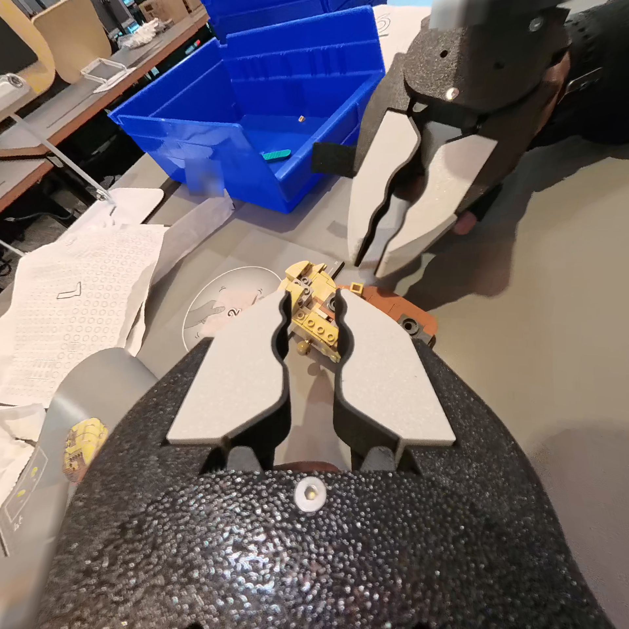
How far does the camera sit from the point at (328, 337)? -> 17 cm
Can you tell me whether the point at (580, 161) or the point at (623, 100) is closer to the camera? -> the point at (623, 100)
Could you estimate how far the point at (530, 268) is from the camera? -> 19 cm
the point at (516, 273) vs the point at (44, 106), which is further away -> the point at (44, 106)
Please report the distance between the lens and the point at (615, 158). -> 22 cm
Judging from the image, how far is the point at (580, 161) from the point at (328, 337)? -> 27 cm
